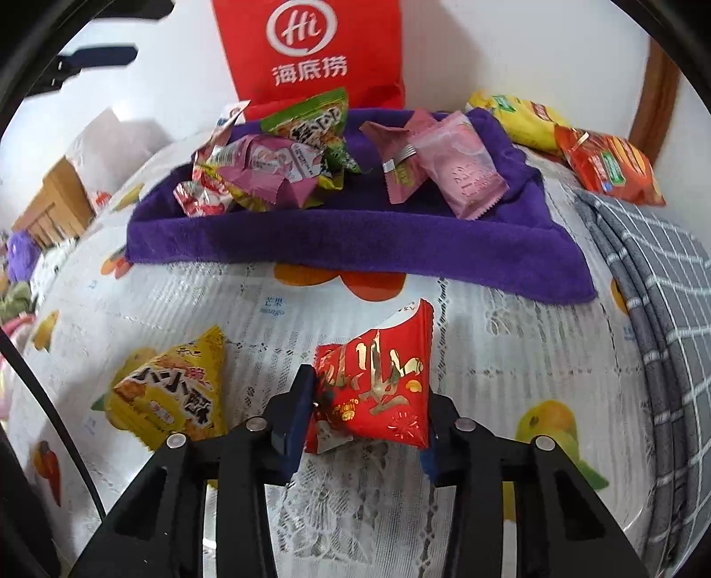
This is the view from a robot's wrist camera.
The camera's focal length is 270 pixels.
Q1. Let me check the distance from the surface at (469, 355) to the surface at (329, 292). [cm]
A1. 8.6

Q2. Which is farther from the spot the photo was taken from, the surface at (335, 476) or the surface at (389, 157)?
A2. surface at (389, 157)

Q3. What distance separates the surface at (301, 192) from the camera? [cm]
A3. 15.9

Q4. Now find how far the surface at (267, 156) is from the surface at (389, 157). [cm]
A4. 9.6

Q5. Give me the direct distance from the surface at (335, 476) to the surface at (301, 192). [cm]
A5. 15.8

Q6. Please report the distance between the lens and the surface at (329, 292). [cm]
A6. 16.0

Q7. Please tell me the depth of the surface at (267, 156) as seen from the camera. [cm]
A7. 14.1

